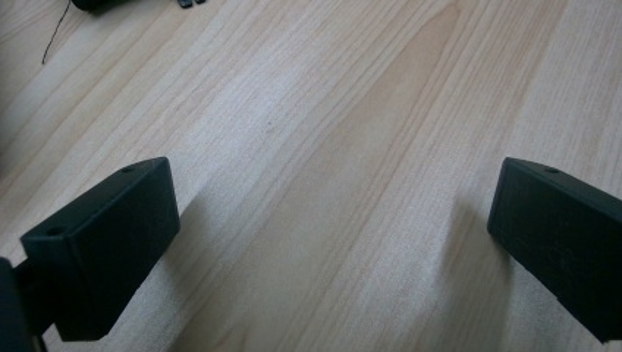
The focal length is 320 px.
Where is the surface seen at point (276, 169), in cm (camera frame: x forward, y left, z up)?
(10.1, 1.0, 0.2)

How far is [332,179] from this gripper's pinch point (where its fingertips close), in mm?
14

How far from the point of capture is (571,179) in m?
0.068

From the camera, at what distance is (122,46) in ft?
0.398

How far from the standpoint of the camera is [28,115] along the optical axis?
0.357 ft

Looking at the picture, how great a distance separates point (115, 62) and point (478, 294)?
0.145m

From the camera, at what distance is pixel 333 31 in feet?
0.408

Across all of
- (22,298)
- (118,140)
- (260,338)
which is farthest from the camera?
(118,140)

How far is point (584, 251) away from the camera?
0.060m

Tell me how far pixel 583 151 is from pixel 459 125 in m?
0.041

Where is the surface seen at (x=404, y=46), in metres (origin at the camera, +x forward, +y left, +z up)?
(0.122, -0.036, 0.050)

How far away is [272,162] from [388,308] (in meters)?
0.055

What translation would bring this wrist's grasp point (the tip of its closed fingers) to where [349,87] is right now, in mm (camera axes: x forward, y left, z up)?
(1, -4, 38)

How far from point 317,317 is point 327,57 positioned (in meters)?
0.089

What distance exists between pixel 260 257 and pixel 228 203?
0.064 ft

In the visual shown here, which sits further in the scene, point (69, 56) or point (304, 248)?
point (69, 56)

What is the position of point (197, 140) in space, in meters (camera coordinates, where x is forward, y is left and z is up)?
(0.105, 0.037, 0.012)

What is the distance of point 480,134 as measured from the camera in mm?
107

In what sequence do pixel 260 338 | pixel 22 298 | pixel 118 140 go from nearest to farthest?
pixel 22 298 → pixel 260 338 → pixel 118 140

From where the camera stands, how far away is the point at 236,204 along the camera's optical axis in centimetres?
9.7

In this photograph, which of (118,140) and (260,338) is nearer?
(260,338)

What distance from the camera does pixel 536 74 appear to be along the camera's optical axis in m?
0.117

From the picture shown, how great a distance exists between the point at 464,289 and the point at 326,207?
0.146 ft

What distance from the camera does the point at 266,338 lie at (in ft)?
0.270

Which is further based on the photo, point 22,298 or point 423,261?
point 423,261

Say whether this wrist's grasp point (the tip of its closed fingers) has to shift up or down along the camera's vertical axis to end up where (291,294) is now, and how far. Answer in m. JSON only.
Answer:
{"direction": "down", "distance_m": 0.026}

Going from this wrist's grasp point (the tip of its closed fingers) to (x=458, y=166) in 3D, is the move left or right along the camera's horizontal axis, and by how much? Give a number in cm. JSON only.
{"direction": "right", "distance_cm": 3.7}
